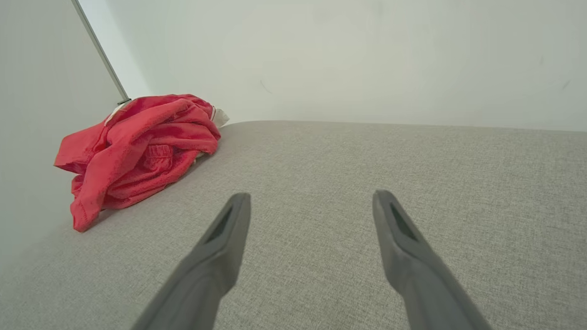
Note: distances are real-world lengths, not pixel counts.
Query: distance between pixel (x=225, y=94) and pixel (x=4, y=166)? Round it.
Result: 62 centimetres
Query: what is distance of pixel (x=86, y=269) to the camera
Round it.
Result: 31 centimetres
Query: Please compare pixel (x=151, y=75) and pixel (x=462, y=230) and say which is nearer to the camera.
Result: Pixel (x=462, y=230)
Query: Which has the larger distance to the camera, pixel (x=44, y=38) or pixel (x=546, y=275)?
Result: Pixel (x=44, y=38)
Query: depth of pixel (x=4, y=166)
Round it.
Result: 86 centimetres
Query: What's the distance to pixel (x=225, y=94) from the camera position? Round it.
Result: 88 centimetres
